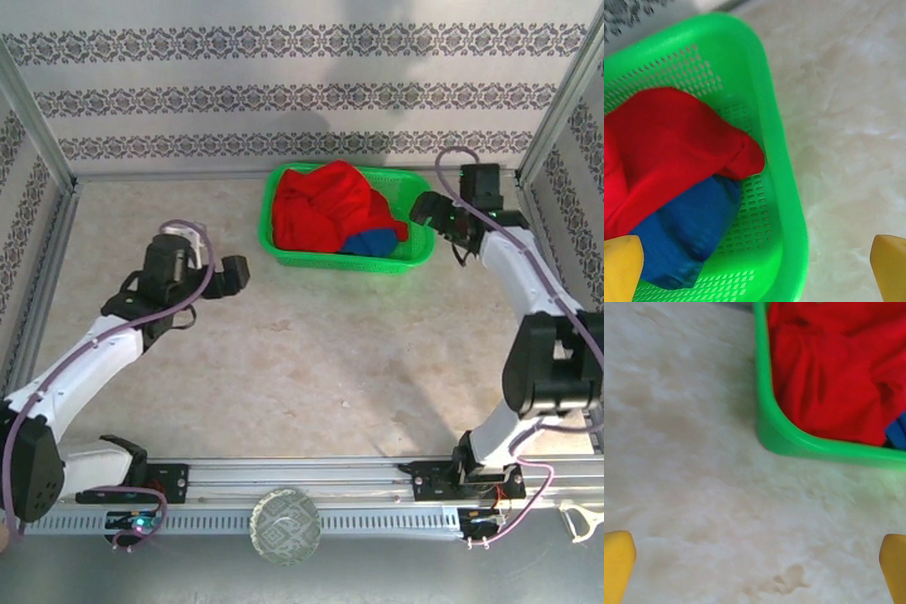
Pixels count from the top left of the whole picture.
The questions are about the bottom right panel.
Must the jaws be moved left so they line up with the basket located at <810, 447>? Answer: No
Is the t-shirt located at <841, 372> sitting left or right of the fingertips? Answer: Right
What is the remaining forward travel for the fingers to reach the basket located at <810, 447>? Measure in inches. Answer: Approximately 5.9 inches
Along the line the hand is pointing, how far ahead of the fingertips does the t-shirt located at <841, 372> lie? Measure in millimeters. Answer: Approximately 221 millimeters
